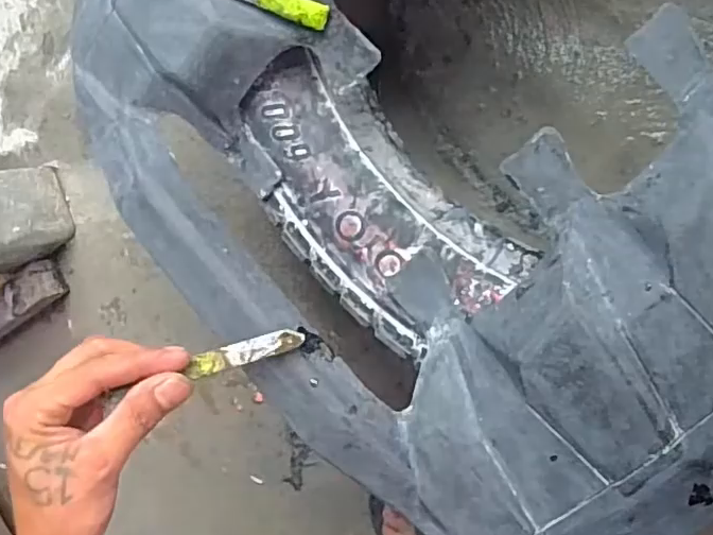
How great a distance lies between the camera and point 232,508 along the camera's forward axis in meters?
0.746

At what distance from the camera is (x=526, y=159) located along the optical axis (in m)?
0.343

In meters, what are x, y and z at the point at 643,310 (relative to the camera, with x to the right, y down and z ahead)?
(0.144, 0.016, 0.303)

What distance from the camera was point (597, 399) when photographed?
1.028ft

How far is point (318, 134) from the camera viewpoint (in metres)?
0.410

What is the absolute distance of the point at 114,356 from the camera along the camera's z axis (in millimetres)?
311

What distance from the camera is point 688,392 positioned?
0.985ft

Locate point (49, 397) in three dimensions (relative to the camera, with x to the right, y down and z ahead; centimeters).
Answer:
(-15.3, 6.2, 29.6)

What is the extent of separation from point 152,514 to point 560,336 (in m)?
0.680

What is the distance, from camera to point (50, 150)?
794 mm

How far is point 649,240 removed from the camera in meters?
0.301

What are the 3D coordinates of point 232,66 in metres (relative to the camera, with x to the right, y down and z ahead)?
(-0.072, -0.125, 0.381)

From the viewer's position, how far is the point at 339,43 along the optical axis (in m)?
0.380
